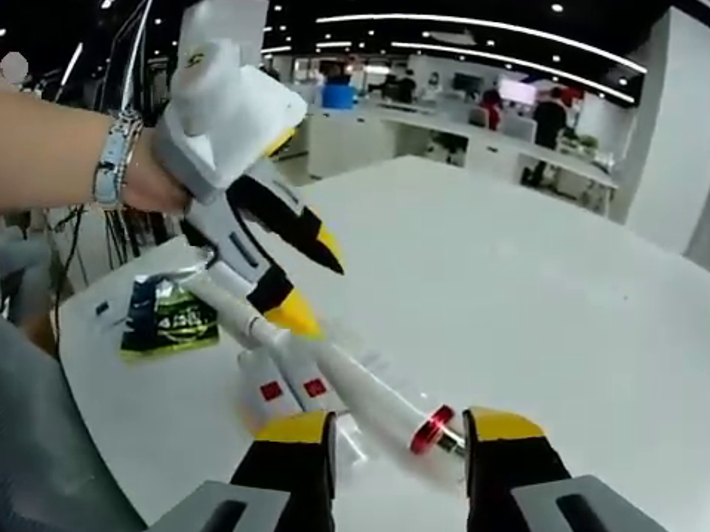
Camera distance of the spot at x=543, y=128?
About 302.8 cm from the camera.
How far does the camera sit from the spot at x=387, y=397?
It's 21.2 cm away.
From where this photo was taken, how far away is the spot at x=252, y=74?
Depth: 13.9 cm.
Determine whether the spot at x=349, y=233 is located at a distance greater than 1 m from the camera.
No
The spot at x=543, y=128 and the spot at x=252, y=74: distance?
Just about 401.5 cm.
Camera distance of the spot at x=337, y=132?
I'd estimate 278.7 cm.
